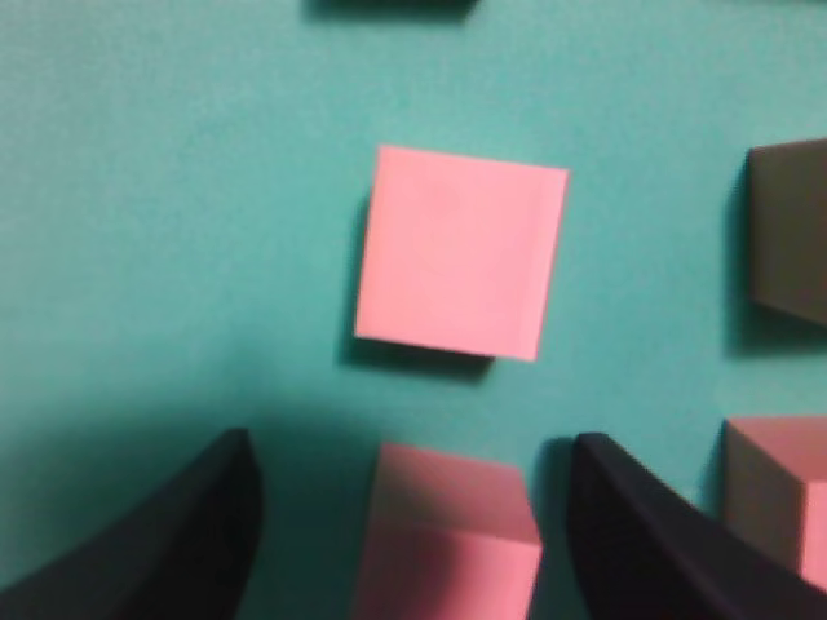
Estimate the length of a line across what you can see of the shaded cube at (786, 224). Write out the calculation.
Actual span ≈ 3.0 cm
Edges: (786, 144), (786, 311)
Span in the image = 311 - 144 = 167 px
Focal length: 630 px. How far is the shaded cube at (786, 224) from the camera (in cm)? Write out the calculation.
Distance = focal length × actual span / span in the image = 630 × 3.0 / 167 = 11.3 cm
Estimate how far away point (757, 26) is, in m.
0.12
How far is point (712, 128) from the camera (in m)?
0.12
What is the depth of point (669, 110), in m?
0.12
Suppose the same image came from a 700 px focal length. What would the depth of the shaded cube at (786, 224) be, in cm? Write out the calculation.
Distance = focal length × actual span / span in the image = 700 × 3.0 / 167 = 12.6 cm
